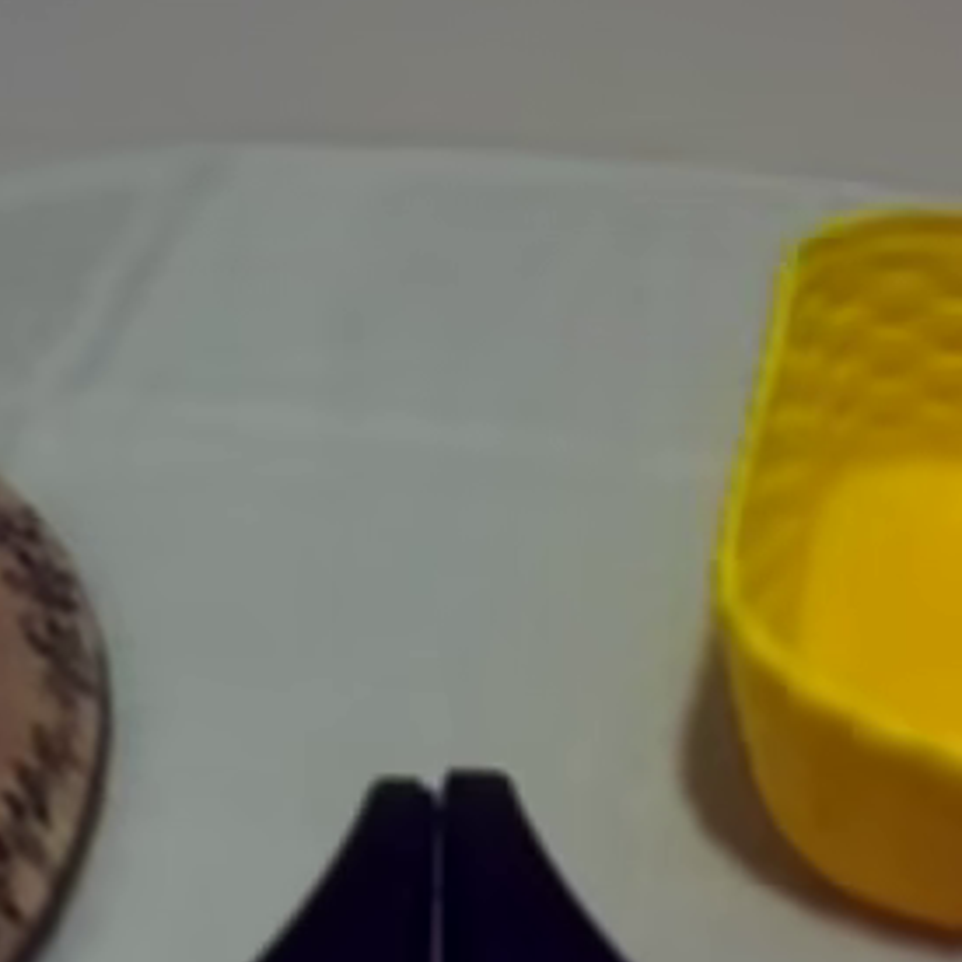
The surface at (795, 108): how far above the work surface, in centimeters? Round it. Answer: ~3 cm.
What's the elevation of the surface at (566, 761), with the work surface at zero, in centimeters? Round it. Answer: ~0 cm.
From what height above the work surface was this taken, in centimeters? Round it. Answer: ~36 cm.
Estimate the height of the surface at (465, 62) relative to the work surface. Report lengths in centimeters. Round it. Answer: ~4 cm.
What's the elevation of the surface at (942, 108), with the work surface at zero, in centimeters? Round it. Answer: ~4 cm.
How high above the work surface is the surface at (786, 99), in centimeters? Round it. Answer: ~3 cm.
